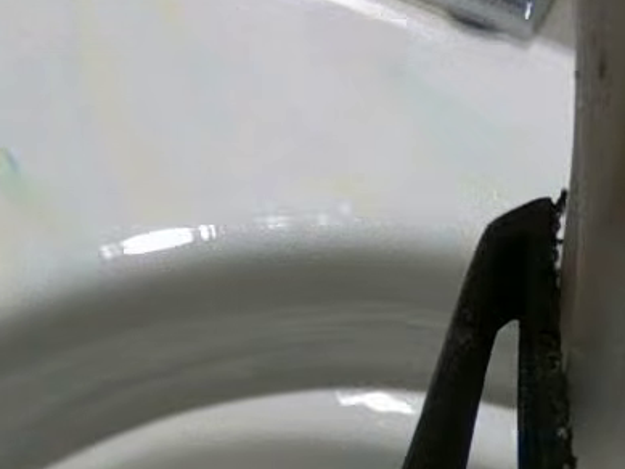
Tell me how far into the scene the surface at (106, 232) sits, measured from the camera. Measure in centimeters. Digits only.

21.7

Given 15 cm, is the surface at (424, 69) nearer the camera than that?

No.

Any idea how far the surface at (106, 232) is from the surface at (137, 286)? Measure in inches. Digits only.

0.5

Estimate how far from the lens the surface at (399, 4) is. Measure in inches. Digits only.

9.8

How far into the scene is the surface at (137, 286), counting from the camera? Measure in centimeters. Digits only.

22.1

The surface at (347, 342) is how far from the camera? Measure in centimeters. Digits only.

24.3

